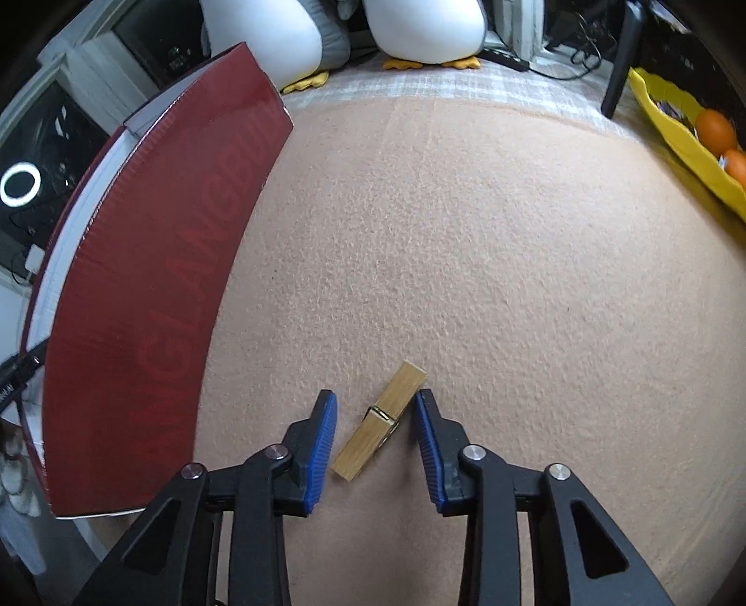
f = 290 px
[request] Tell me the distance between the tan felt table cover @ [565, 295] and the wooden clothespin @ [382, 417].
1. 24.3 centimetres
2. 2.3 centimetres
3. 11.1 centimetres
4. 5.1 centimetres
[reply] 3.
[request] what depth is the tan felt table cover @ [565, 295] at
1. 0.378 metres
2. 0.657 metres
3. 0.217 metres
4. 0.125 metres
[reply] 4.
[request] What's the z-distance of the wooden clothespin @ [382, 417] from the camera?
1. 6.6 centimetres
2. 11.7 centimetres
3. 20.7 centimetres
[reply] 2.
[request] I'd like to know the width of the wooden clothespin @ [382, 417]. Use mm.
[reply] 14 millimetres
